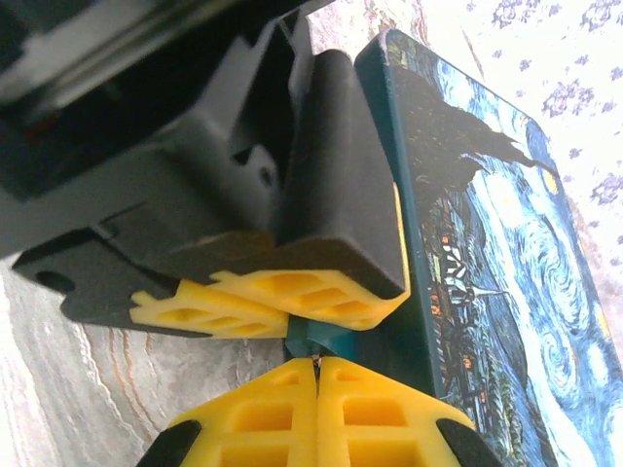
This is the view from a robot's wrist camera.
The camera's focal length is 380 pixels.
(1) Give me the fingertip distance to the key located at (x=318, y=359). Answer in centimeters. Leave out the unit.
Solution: 0.7
